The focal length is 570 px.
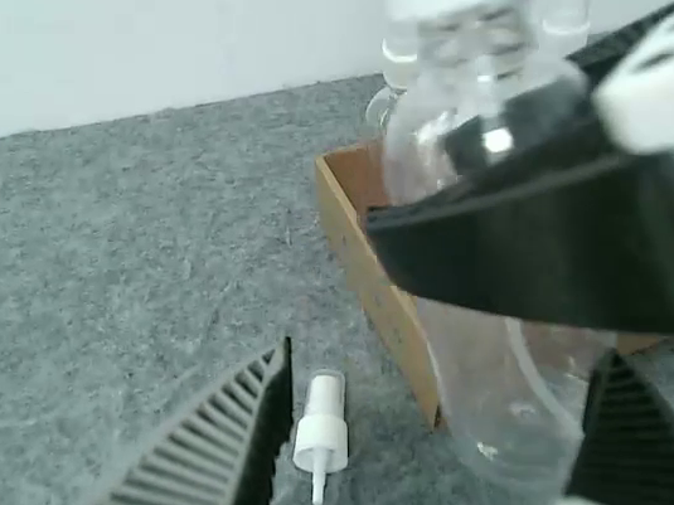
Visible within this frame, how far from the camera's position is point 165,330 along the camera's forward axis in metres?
0.274

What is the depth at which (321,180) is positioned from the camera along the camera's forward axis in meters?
0.287

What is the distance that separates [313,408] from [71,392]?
11.4 centimetres

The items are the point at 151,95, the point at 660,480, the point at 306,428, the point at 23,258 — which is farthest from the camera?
the point at 151,95

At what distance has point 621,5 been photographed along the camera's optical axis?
1.480 ft

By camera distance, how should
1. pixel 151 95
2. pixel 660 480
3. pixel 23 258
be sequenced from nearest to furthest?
pixel 660 480 < pixel 23 258 < pixel 151 95

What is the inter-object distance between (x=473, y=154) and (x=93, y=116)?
1.276 feet

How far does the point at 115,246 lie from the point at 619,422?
0.909 ft

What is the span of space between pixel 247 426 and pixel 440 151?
5.7 centimetres

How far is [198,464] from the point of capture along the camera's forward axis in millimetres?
88

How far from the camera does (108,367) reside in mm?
263

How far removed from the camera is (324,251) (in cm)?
30.1

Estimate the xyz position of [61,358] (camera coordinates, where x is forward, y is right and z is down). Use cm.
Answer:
(26.8, -12.8, 4.9)

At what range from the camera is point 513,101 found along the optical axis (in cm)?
8.9

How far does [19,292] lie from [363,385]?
18.4 cm

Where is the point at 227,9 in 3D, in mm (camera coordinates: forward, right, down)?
(398, -75, -167)

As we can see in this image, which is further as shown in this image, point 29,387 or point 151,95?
point 151,95

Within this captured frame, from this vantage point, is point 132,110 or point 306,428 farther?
point 132,110

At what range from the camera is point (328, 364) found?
25.6 centimetres

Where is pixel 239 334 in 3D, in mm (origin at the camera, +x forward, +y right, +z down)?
(270, -46, 39)

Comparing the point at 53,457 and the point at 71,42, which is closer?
the point at 53,457

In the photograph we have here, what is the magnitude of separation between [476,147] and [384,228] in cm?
2.0

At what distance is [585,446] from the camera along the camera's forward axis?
8.9cm
